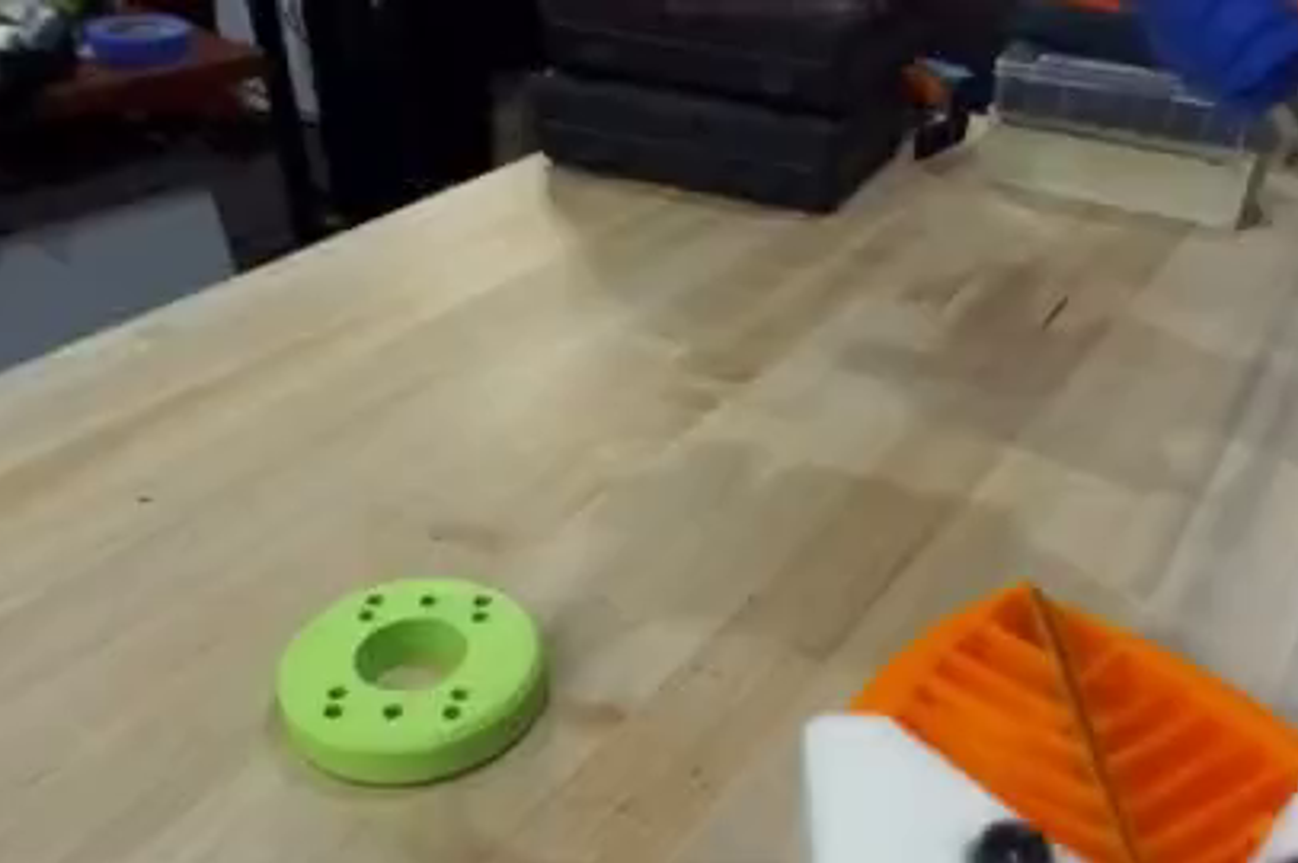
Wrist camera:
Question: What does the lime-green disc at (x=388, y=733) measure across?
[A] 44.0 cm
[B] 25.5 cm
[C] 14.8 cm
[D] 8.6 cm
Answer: [D] 8.6 cm

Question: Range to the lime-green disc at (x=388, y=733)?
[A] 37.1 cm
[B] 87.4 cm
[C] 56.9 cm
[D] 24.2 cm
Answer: [A] 37.1 cm

